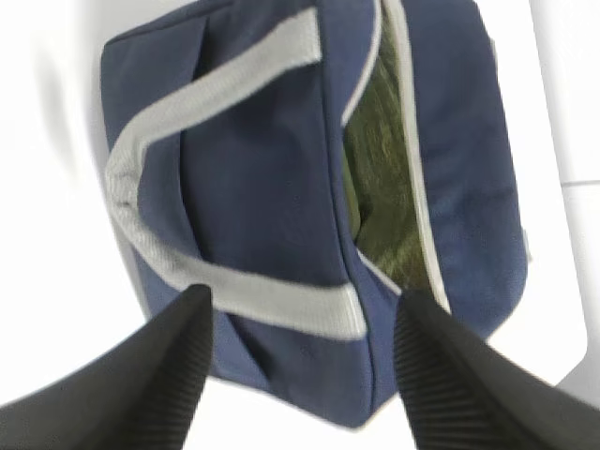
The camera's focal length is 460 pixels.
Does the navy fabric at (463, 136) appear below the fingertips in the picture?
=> No.
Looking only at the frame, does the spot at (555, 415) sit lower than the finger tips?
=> Yes.
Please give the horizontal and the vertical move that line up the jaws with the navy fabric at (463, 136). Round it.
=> For the TCP to aim directly at the navy fabric at (463, 136), the required in-plane correction is 4 inches right and 1 inch up.
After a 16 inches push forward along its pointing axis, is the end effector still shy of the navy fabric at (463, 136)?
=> No
